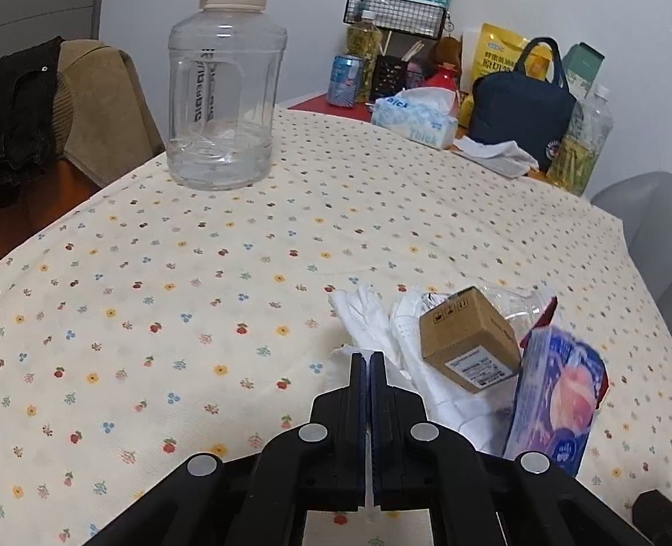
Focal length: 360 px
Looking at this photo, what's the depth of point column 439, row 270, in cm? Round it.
about 30 cm
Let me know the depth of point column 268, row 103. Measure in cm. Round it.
about 34 cm
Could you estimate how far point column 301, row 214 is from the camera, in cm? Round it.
about 33 cm
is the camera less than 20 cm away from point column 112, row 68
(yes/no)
no
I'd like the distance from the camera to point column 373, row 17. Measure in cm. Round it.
about 68 cm
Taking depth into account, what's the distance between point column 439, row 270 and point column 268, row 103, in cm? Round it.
about 24 cm
